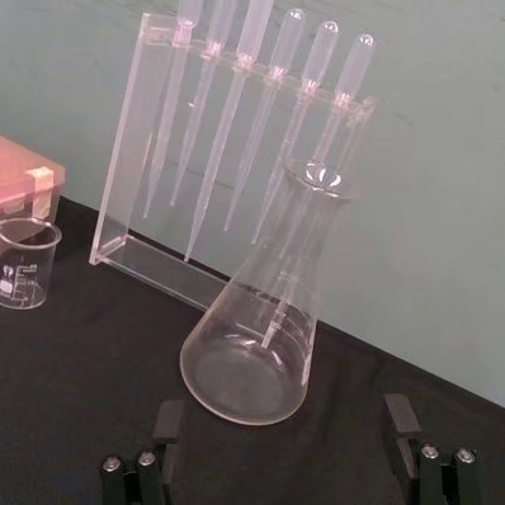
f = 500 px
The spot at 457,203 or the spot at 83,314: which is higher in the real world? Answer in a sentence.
It's the spot at 457,203.
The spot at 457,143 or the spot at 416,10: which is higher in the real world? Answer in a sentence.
The spot at 416,10 is higher.
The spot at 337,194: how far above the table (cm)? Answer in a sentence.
It's 14.7 cm up.
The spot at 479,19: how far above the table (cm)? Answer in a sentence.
Its height is 26.9 cm.
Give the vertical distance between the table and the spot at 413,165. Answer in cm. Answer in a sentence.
Its height is 9.7 cm.
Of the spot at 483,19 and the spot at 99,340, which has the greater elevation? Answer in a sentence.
The spot at 483,19 is higher.
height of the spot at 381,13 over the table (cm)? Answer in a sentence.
Its height is 24.1 cm.
